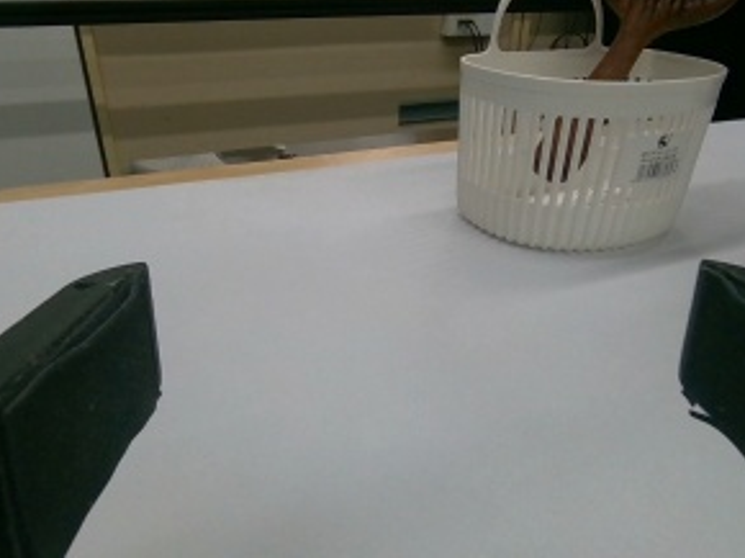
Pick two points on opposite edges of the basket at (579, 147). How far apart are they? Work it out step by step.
Real size ~ 14.3 cm
Edge pixels: (462, 76), (695, 156)
Size in the image = sqrt((695 - 462)**2 + (156 - 76)**2) = 246 px
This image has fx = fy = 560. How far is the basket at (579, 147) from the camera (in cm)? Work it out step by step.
Depth = focal length * real size / size in the image = 560 * 14.3 / 246 = 32.6 cm
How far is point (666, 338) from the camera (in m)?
0.260
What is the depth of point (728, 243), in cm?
34.9
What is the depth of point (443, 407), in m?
0.219
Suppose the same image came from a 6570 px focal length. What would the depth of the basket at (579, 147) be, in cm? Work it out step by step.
Depth = focal length * real size / size in the image = 6570 * 14.3 / 246 = 381.9 cm
